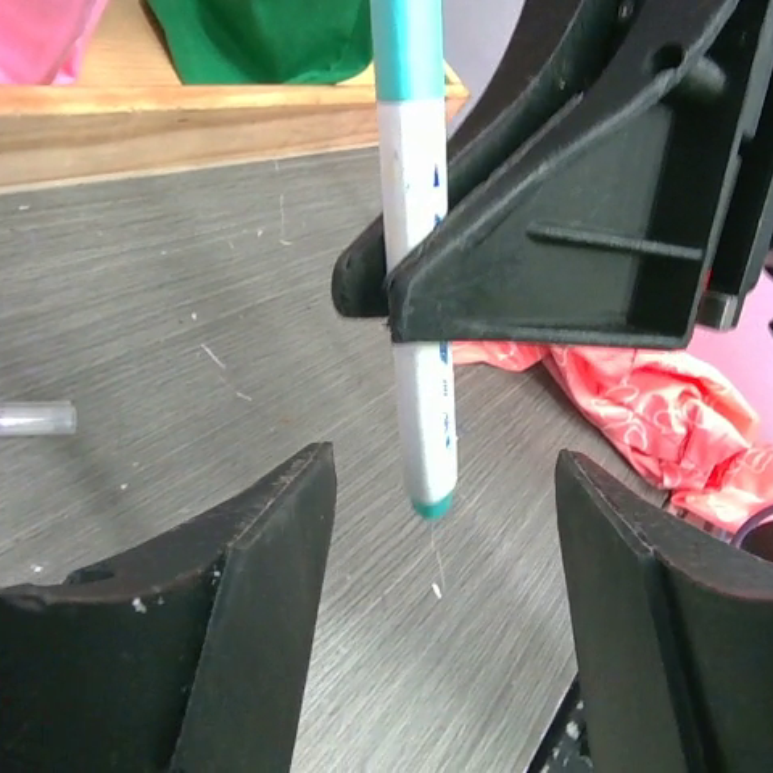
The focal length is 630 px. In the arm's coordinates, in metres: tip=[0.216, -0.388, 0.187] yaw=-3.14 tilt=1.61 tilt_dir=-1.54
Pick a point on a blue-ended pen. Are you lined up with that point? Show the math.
Blue-ended pen: pixel (408, 197)
Going straight down, the gripper lands at: (443, 460)
Error right in the image ≈ -0.041 m
Error up in the image ≈ 0.017 m
Image right, in the arm's axes = (cos(yaw), sin(yaw)) = (cos(-3.14), sin(-3.14)) = (-1.000, -0.002)
Image up, in the arm's axes = (-sin(yaw), cos(yaw)) = (0.002, -1.000)
Move = error right × image right + error up × image up = -0.041 × (-1.000, -0.002) + 0.017 × (0.002, -1.000) = (0.041, -0.017) m
New position = tip + move = (0.216, -0.388) + (0.041, -0.017) = (0.257, -0.405) m
Distance to move = √(0.041² + (-0.017)²) = 0.044 m
Lined up (within 0.02 m)? 0.044 ≥ 0.02, so no
